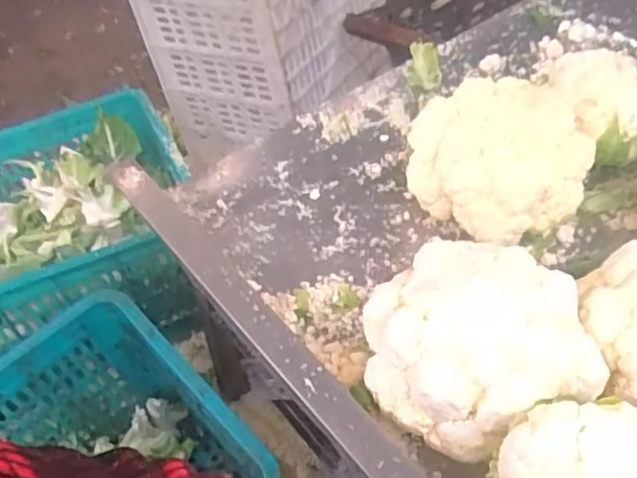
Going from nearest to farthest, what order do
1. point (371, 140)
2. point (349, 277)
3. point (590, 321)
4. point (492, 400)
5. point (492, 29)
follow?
point (492, 400), point (590, 321), point (349, 277), point (371, 140), point (492, 29)

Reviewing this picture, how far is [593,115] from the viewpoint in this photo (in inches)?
28.08

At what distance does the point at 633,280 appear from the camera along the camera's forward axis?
1.757ft

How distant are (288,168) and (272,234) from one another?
0.10 metres

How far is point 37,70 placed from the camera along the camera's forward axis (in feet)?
5.30

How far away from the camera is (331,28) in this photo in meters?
1.13

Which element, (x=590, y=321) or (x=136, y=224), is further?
(x=136, y=224)

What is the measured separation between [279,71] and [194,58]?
6.52 inches

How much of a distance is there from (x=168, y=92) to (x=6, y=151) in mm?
302

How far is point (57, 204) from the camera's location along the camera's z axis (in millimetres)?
1017

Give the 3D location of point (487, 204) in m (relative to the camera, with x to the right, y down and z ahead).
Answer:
(0.165, -0.032, 0.654)

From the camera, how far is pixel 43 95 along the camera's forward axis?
5.238 ft

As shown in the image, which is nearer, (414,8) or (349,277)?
(349,277)

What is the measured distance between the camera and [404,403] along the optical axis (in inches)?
19.80

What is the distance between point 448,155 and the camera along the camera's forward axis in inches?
26.49

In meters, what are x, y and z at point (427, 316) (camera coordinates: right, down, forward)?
(0.083, 0.060, 0.497)

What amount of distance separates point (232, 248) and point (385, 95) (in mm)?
309

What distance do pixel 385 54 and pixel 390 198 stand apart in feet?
1.90

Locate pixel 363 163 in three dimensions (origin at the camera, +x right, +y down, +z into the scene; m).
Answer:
(0.054, -0.085, 0.795)

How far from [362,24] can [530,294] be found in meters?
0.74

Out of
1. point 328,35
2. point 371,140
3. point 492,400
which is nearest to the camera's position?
point 492,400

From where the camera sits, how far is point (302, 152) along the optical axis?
2.696 feet

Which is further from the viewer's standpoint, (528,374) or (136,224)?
(136,224)
